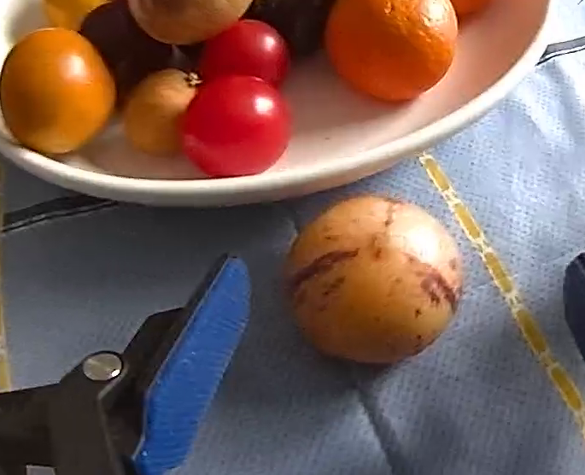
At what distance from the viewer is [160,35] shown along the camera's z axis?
0.493 feet

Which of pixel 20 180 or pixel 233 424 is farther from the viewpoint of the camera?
pixel 20 180

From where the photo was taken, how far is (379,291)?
0.384 feet

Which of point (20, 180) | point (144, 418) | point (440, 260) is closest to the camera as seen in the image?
point (144, 418)

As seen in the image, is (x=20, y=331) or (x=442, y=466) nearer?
(x=442, y=466)

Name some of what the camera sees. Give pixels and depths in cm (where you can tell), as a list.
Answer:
- white bowl (499, 71)
- tan streaked fruit (375, 280): 11.7 cm

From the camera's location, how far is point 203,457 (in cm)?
13.2

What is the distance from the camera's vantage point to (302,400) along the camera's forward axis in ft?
0.45

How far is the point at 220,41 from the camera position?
15.8 centimetres

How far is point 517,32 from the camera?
16.4 cm

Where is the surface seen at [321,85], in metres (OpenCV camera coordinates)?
(0.010, -0.054, 0.183)

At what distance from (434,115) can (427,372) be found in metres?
0.08

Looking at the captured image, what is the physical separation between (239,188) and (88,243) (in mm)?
71

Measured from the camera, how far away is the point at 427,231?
124 mm

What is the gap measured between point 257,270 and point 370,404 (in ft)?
0.17

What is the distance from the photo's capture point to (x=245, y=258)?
161 mm

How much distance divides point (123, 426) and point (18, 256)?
119mm

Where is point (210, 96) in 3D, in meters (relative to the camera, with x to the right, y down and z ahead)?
(-0.024, -0.038, 0.143)
